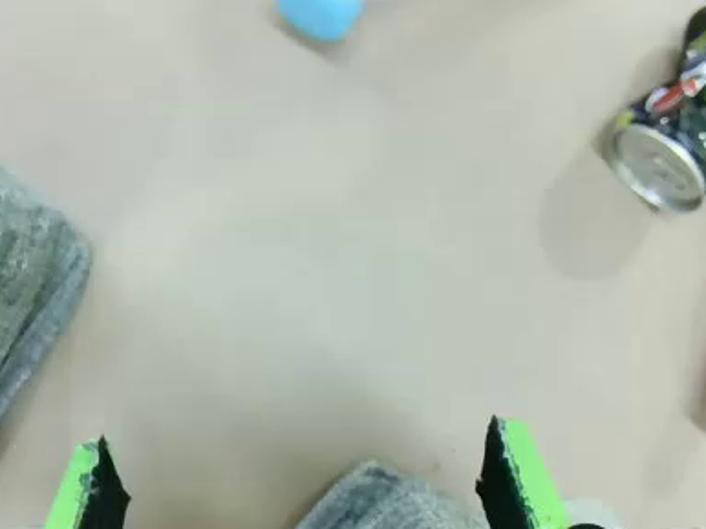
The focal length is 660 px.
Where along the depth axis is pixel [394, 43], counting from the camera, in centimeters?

28.1 cm

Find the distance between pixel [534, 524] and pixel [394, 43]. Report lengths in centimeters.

22.5 cm

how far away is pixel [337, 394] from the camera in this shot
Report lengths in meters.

0.256 m

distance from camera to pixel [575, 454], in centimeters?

27.9 cm

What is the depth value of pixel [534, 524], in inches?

4.2 in

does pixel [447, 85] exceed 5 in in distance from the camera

Yes

